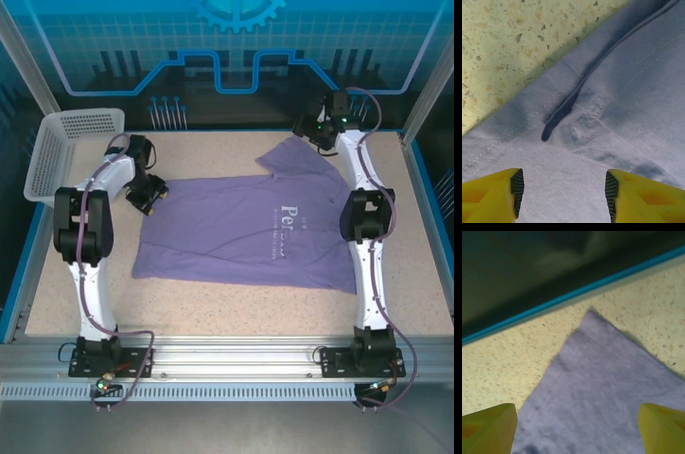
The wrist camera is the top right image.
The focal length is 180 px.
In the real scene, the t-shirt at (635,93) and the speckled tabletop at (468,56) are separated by 9.3cm, point to point.
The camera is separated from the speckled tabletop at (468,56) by 8.0cm.
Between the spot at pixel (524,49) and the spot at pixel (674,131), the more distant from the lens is the spot at pixel (674,131).
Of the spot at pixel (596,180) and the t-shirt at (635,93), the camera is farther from the spot at pixel (596,180).
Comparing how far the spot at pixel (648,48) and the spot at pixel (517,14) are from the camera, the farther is the spot at pixel (648,48).
